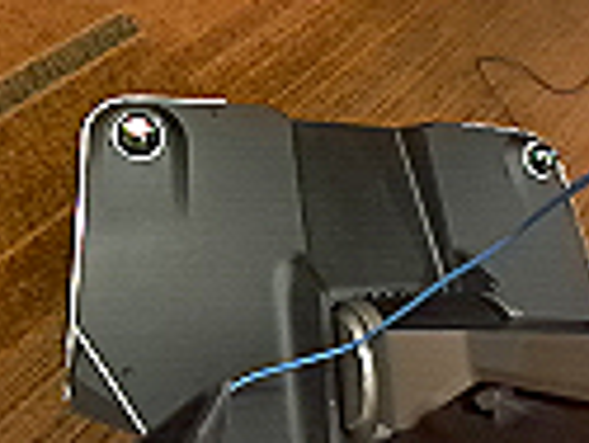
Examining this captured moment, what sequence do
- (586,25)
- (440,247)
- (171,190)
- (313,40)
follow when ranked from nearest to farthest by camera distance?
1. (171,190)
2. (440,247)
3. (313,40)
4. (586,25)

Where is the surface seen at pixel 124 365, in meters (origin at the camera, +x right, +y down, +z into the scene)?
(-0.146, 0.124, 0.368)

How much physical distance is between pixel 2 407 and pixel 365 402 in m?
0.554

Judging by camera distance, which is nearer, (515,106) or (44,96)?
(44,96)

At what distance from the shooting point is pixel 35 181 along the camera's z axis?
67.2cm

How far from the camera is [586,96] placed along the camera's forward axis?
1.172 metres

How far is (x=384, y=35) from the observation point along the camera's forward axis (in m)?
0.988

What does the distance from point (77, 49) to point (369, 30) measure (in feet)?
2.013

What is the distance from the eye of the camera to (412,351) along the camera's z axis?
321 millimetres

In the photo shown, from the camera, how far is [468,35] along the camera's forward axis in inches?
42.57

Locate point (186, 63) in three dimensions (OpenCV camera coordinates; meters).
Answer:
(-0.202, -0.295, 0.796)

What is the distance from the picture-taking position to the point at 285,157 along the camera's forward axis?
47.8 centimetres

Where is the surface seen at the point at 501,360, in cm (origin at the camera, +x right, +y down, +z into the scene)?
(12.2, 8.2, 25.3)

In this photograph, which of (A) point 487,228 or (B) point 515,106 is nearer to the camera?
(A) point 487,228

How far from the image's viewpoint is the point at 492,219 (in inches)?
21.93

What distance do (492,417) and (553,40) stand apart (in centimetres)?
125.7

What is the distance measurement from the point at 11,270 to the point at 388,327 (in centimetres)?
57.9

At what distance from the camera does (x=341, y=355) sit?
0.369 m

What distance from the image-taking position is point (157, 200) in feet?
1.382

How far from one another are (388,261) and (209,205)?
0.745ft

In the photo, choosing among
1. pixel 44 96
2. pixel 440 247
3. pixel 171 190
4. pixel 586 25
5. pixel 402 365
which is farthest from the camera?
pixel 586 25

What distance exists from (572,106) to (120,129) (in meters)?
1.188

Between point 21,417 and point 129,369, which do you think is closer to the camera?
point 129,369
